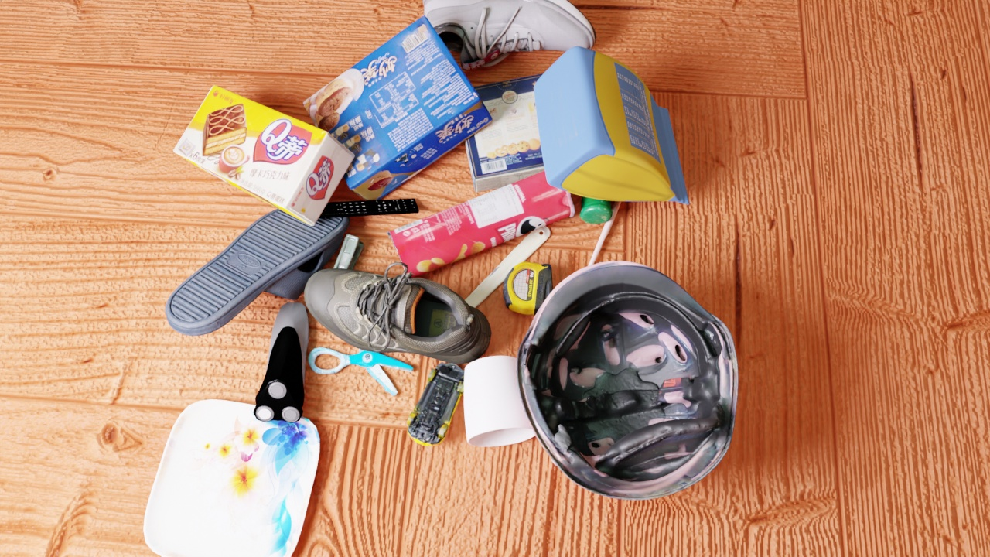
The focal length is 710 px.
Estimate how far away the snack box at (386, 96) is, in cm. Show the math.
Opposite edges: (345, 179), (473, 87)
Physical span across the view ≈ 21.1 cm
Span in pixels = √((473 - 345)² + (179 - 87)²) = 158 px
Depth = focal length · physical span / span in pixels = 710 · 21.1 / 158 = 94.8 cm
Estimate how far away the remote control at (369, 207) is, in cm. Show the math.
Opposite edges: (322, 210), (418, 206)
Physical span across the view ≈ 12.6 cm
Span in pixels = √((418 - 322)² + (210 - 206)²) = 96 px
Depth = focal length · physical span / span in pixels = 710 · 12.6 / 96 = 93.2 cm
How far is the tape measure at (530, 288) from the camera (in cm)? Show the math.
Opposite edges: (527, 261), (527, 315)
Physical span across the view ≈ 6.8 cm
Span in pixels = 315 - 261 = 54 px
Depth = focal length · physical span / span in pixels = 710 · 6.8 / 54 = 89.4 cm
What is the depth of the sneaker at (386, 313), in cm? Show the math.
Opposite edges: (303, 295), (489, 323)
Physical span across the view ≈ 21.9 cm
Span in pixels = √((489 - 303)² + (323 - 295)²) = 188 px
Depth = focal length · physical span / span in pixels = 710 · 21.9 / 188 = 82.7 cm
